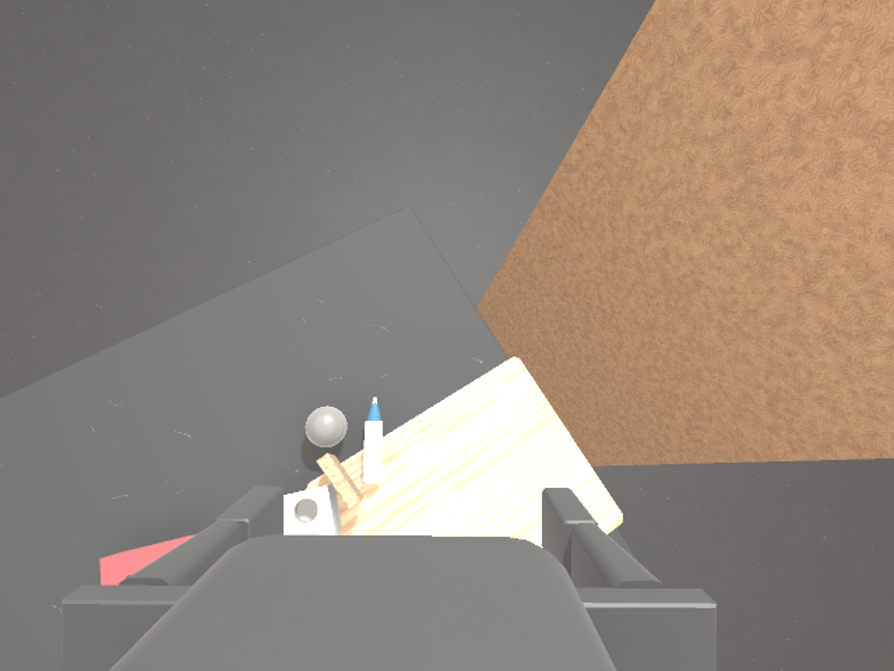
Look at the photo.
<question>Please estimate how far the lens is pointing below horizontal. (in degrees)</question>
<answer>72°</answer>
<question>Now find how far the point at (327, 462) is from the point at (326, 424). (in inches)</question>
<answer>2 in</answer>
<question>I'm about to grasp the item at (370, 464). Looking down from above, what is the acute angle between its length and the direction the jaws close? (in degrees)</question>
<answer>90°</answer>
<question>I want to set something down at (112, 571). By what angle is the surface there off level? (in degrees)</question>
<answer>0°</answer>
